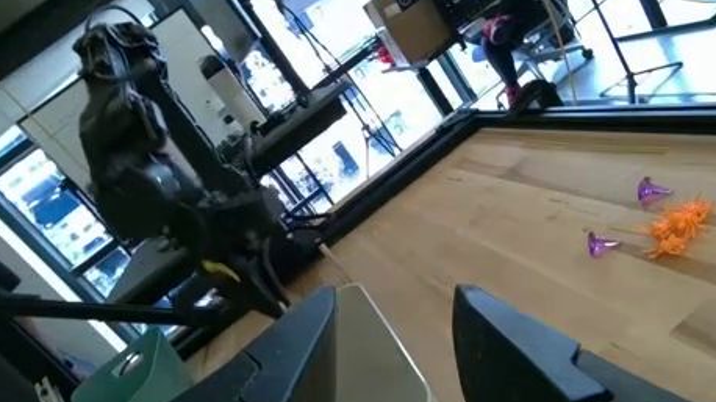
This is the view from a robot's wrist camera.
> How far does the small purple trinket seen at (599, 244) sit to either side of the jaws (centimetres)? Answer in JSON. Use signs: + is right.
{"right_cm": 17.8}
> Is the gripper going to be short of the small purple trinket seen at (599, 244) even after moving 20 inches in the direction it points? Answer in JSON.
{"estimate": false}
